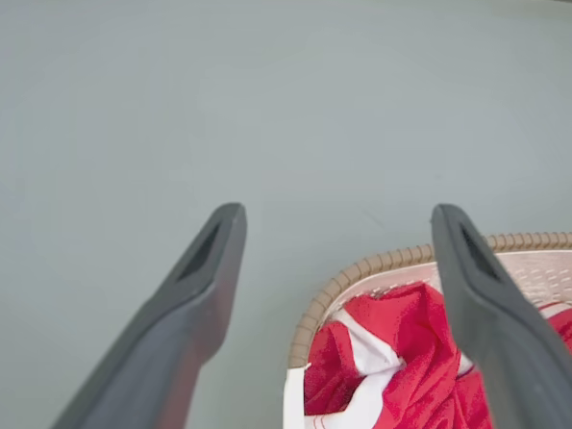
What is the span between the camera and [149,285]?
377 mm

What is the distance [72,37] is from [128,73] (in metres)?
0.065

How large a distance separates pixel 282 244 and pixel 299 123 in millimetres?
120

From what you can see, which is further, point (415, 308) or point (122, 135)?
point (122, 135)

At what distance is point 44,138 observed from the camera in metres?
0.407

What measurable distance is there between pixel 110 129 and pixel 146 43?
9.7cm

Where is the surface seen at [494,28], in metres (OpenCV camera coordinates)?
(0.239, -0.215, 0.517)

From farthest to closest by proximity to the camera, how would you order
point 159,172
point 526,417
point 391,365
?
point 159,172 → point 391,365 → point 526,417

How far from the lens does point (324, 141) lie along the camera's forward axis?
439 millimetres

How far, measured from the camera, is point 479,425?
12.31 inches

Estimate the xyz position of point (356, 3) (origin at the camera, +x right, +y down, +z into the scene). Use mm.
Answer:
(76, -232, 502)

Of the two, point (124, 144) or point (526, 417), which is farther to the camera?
point (124, 144)

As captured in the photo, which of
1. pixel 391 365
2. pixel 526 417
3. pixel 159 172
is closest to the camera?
pixel 526 417

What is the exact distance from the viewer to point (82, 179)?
0.399 metres

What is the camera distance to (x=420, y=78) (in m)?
0.478

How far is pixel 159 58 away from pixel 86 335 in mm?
254

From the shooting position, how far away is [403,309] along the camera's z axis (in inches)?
12.17

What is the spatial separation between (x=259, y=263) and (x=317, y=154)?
11.5cm

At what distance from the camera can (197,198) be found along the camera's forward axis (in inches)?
15.94

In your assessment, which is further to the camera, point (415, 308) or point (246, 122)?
point (246, 122)

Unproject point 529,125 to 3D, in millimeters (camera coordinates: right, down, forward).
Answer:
(255, -94, 475)

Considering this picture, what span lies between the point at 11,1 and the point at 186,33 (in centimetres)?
16.5

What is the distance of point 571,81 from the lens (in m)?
0.505
